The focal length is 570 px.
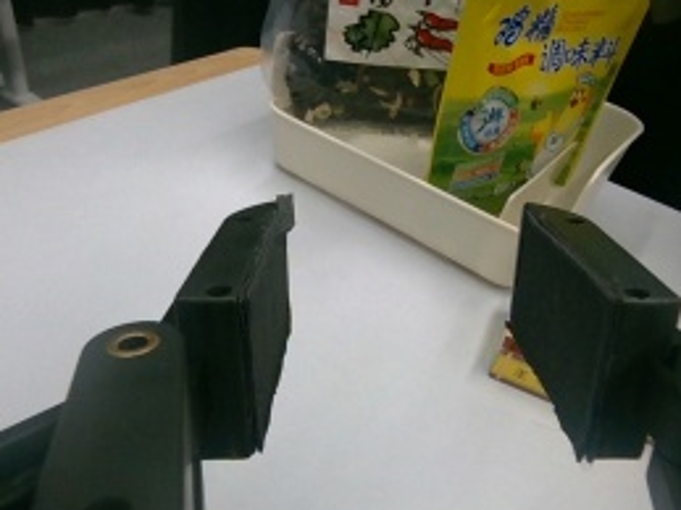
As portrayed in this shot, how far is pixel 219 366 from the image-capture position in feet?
0.27

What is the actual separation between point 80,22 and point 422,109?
237.5 cm

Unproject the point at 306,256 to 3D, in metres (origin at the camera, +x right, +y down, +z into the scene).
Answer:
(-0.021, 0.001, 0.362)

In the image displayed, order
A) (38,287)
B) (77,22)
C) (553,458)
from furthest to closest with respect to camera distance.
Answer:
(77,22), (38,287), (553,458)

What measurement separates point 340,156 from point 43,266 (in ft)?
0.62

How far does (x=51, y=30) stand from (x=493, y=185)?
7.745ft

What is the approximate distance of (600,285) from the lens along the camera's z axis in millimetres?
79

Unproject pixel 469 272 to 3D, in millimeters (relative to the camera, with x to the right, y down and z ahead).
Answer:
(86, 12, 375)

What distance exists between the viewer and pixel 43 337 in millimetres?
281

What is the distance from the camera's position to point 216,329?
0.08 meters

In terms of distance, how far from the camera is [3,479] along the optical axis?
6.8 centimetres

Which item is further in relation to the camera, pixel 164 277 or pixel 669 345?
pixel 164 277

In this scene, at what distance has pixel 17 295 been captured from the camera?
299 millimetres

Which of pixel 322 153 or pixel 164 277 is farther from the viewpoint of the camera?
pixel 322 153

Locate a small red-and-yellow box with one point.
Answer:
[516, 361]

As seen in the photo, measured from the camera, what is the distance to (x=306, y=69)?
393 mm

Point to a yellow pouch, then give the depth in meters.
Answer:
(527,80), 0.333 meters

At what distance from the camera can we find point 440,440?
26.8cm

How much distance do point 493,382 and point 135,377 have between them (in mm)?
263
